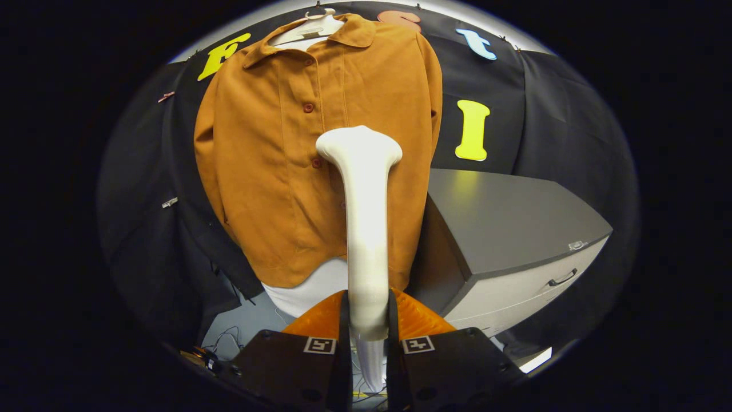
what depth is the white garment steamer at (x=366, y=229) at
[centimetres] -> Roughly 13.1 cm from the viewpoint.
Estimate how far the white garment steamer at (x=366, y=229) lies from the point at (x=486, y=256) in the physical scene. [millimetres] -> That's roughly 130 mm.
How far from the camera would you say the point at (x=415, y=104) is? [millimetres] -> 226 mm from the camera.
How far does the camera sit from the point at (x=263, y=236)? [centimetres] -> The point at (x=263, y=236) sits about 30.6 cm away.
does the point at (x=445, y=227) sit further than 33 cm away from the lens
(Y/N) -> N
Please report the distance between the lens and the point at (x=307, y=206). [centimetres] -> Depth: 29.6 cm.
